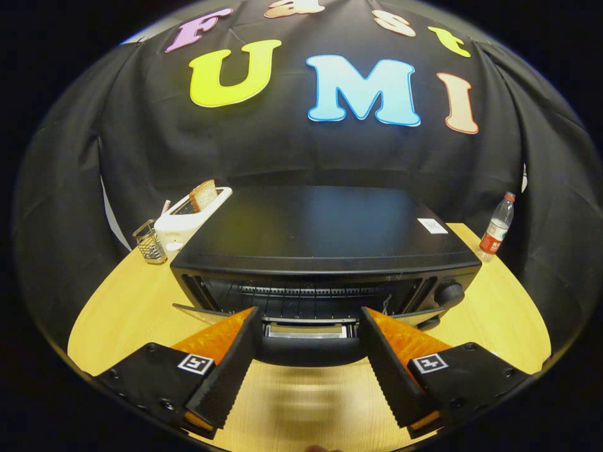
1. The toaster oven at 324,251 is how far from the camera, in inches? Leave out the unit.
7.0
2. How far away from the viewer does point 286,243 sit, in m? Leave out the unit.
0.192
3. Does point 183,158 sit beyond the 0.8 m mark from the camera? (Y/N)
N
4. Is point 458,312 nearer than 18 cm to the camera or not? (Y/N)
N
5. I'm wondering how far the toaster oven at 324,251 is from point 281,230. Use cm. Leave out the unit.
6.0
